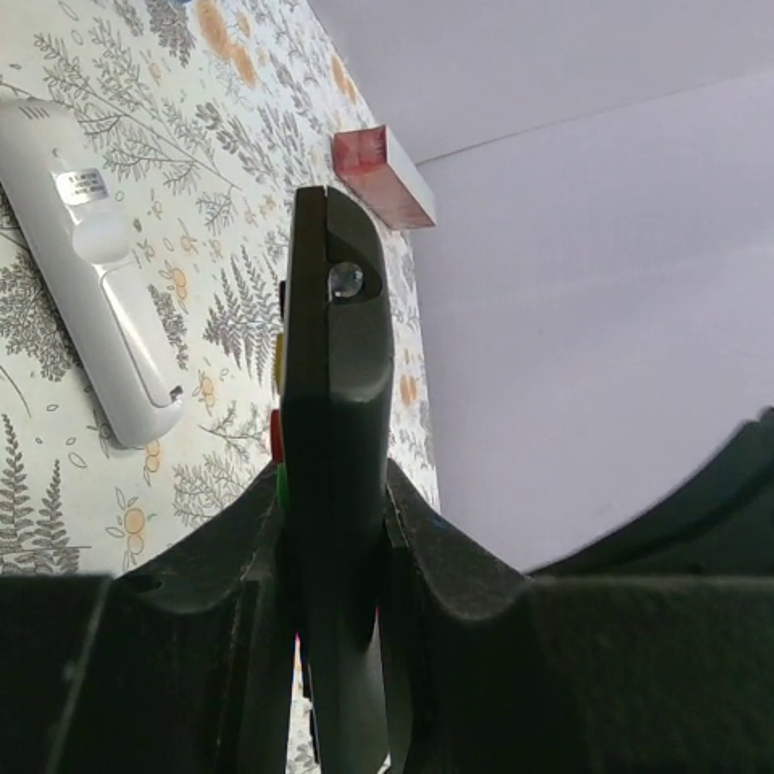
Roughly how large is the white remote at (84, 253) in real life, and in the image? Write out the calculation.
True size ~ 13.9 cm
Edges: (17, 101), (165, 432)
Apparent size = sqrt((165 - 17)**2 + (432 - 101)**2) = 363 px
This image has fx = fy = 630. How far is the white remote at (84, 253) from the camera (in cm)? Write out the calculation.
Depth = focal length * true size / apparent size = 630 * 13.9 / 363 = 24.1 cm
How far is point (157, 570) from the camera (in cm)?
8.1
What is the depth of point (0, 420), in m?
0.219
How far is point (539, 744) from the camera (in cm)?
3.0
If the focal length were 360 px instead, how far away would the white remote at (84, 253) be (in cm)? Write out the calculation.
Depth = focal length * true size / apparent size = 360 * 13.9 / 363 = 13.8 cm
